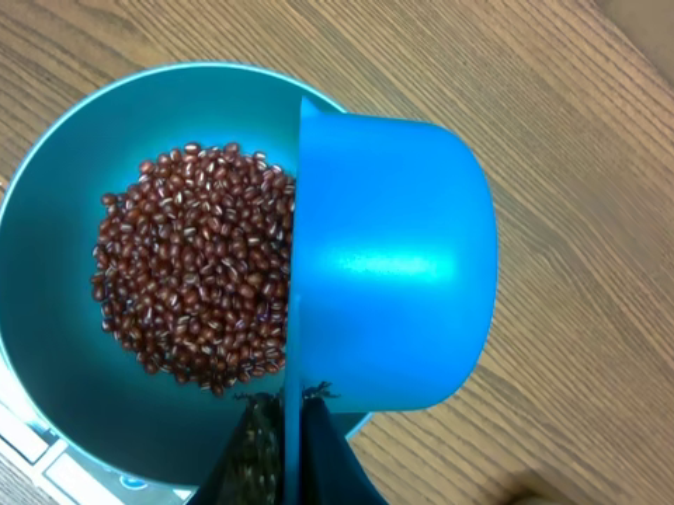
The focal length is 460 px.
Depth of point (x=260, y=279) from the viewer in millimetres?
218 millimetres
Checking: how far is point (x=260, y=279) from the beans at (x=191, y=282) in millimetres?
33 millimetres
Give me the depth of the beans at (x=191, y=282). Use millimetres.
210 millimetres
